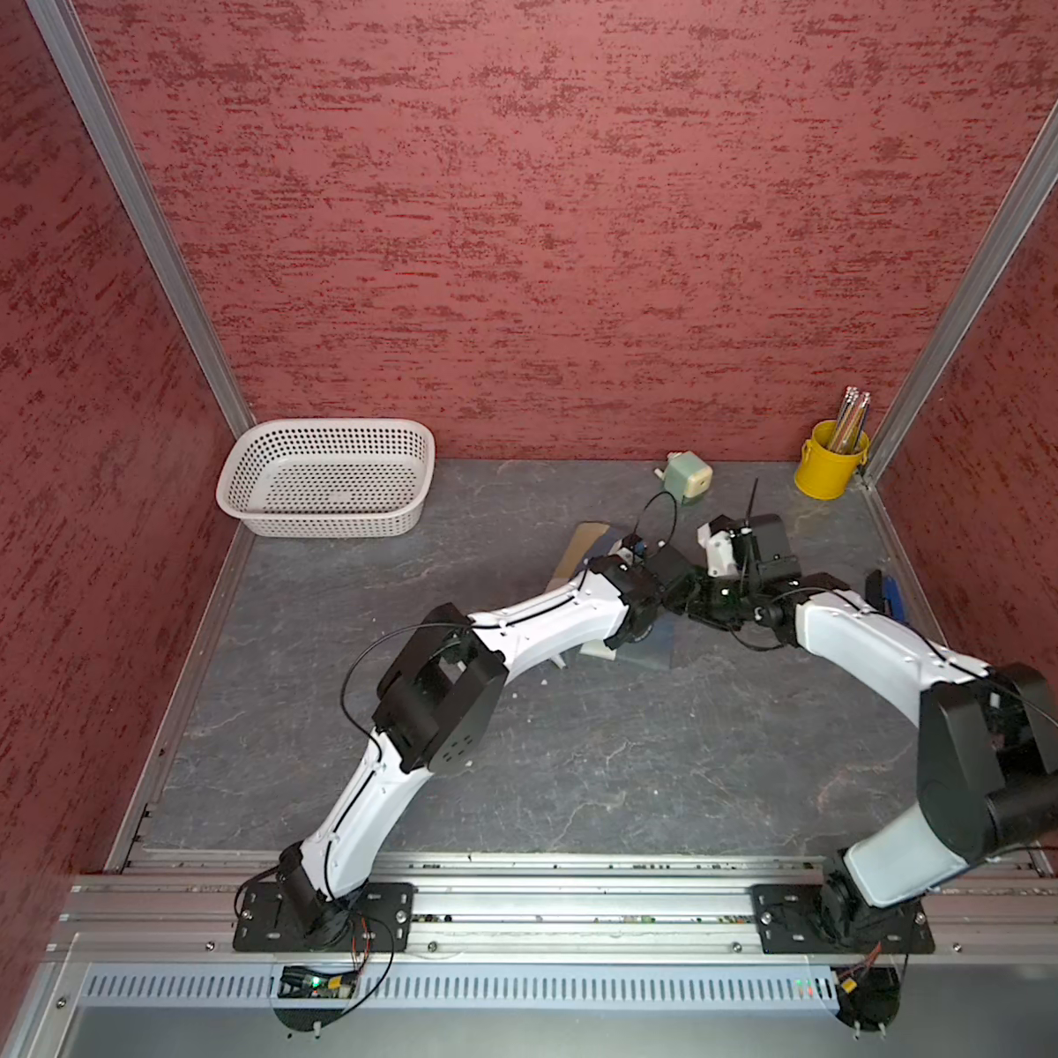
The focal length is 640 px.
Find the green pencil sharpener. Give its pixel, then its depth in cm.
(685, 477), 112.6 cm
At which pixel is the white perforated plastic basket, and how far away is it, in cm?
(360, 474), 121.1 cm
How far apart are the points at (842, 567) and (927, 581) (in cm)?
16.1
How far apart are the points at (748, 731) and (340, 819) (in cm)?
56.7
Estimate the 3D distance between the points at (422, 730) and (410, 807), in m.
0.346
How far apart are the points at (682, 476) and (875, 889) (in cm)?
67.4
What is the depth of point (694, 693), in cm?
94.4
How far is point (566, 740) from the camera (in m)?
0.896
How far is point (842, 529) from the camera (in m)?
1.155
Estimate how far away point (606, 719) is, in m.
0.915
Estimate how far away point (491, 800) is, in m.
0.845
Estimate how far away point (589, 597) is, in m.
0.656
